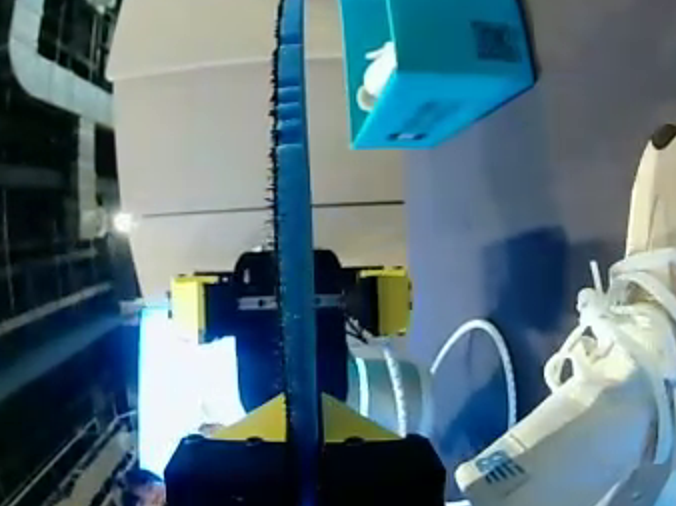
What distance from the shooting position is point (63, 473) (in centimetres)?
540.9

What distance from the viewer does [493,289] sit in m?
0.501

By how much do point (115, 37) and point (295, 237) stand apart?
7.055 feet

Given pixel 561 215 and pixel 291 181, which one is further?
pixel 561 215

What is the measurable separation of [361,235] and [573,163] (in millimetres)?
1672

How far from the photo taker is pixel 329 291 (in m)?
0.238

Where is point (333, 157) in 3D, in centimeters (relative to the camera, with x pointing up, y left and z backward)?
(43.1, 2.0, -185.8)

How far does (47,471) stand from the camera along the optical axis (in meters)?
5.028

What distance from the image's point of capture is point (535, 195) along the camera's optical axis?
38.4cm

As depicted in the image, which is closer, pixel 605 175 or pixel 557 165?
pixel 605 175

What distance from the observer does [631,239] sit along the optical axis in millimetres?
173

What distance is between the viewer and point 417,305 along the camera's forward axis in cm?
88.5

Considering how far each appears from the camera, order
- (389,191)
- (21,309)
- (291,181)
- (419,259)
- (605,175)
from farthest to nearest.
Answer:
(21,309), (389,191), (419,259), (605,175), (291,181)

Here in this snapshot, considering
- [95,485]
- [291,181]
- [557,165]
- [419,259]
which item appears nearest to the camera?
[291,181]

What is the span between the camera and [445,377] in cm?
69.6

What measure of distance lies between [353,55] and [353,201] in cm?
124.6

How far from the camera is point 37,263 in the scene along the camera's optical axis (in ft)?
17.239

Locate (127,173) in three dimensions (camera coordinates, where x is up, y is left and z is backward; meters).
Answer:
(0.385, 1.013, -1.822)

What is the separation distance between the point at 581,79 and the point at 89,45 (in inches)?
309.09

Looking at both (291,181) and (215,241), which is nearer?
(291,181)

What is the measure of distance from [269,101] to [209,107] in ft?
0.900

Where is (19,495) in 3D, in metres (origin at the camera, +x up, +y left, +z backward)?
(-3.844, 4.829, -4.296)

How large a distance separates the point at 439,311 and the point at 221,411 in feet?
4.680
